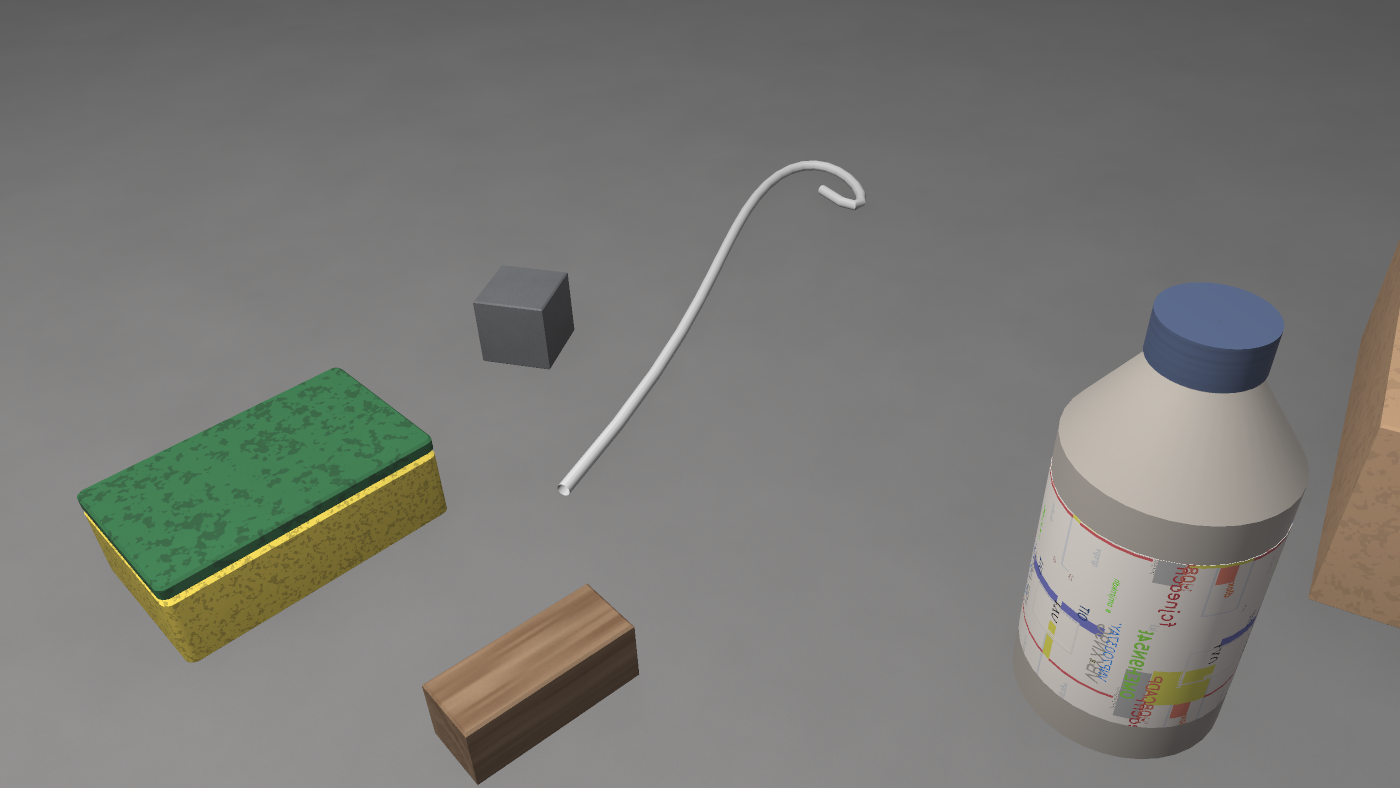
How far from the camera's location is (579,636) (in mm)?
350

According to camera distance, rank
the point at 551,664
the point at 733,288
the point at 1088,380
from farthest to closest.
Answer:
the point at 733,288
the point at 1088,380
the point at 551,664

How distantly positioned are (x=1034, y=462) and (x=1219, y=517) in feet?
0.540

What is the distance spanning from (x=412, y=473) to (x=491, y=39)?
51.9 cm

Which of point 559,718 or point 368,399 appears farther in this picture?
point 368,399

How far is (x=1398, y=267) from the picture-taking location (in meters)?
0.439

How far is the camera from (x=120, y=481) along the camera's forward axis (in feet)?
1.302

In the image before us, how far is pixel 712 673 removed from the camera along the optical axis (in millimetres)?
368

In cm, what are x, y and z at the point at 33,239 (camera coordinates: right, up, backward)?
(-36.0, 8.3, -61.7)

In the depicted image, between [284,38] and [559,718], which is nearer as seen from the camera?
[559,718]

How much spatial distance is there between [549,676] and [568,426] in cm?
15.2

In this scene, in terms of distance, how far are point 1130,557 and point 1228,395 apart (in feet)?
0.158

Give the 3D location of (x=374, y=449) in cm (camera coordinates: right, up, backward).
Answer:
(-11.6, -2.0, -40.6)

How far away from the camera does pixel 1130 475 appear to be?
28.8cm

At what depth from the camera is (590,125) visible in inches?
28.01

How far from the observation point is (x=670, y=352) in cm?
50.5

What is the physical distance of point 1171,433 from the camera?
0.283 meters
